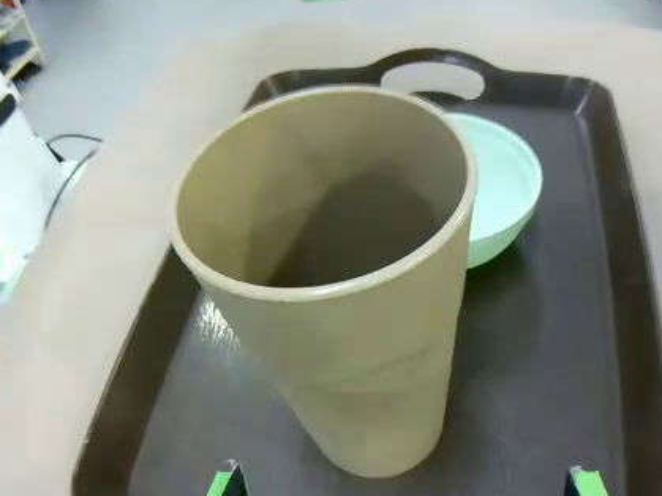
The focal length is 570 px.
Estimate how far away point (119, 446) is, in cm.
27.3
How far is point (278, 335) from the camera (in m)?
0.147
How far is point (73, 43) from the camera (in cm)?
265.4
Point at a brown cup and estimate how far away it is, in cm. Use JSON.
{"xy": [331, 266], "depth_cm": 23.2}
